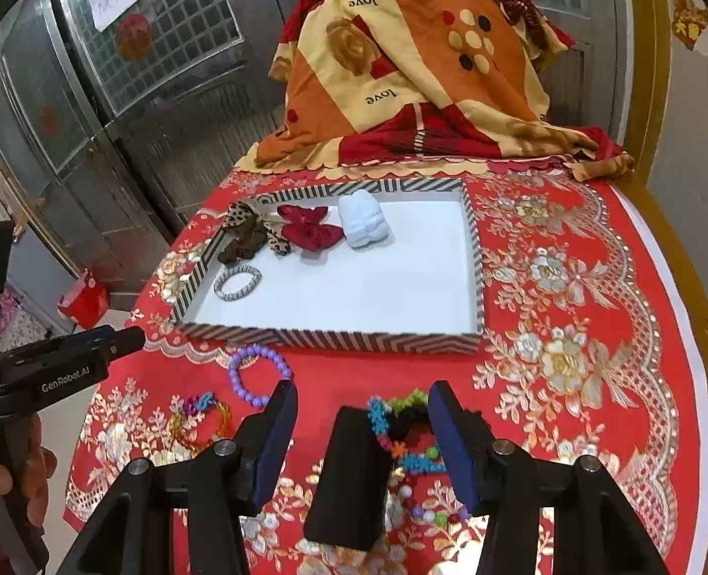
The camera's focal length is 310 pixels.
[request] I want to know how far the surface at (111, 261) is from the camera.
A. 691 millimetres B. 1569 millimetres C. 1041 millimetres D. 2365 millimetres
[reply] B
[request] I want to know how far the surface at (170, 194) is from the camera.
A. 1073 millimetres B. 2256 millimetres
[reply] A
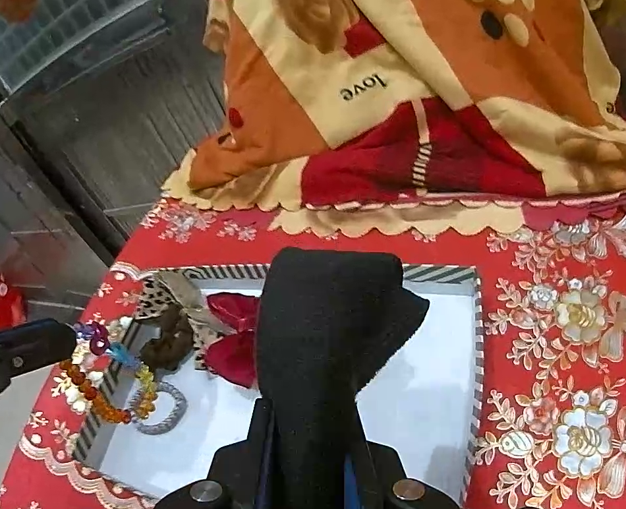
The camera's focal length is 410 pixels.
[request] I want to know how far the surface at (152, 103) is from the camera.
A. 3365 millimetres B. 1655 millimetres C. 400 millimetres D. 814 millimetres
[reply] D
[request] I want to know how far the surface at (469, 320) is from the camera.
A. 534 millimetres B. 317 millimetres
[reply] B
